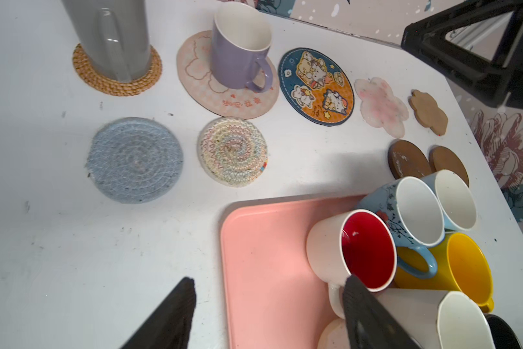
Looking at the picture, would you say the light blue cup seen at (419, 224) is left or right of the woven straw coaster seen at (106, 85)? Right
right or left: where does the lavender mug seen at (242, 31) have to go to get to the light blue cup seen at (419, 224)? Right
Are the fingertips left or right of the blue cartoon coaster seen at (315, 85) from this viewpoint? Left
